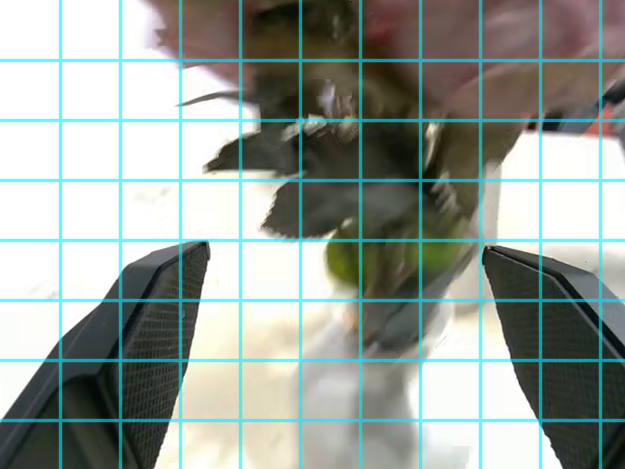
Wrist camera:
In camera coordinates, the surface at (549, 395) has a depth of 7 cm.
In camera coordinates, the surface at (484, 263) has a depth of 10 cm.
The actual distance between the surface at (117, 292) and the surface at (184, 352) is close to 2 cm.
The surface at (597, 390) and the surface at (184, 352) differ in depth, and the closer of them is the surface at (597, 390).
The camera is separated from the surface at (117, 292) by 7 cm.
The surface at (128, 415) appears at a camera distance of 6 cm.
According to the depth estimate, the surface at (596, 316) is 7 cm from the camera.
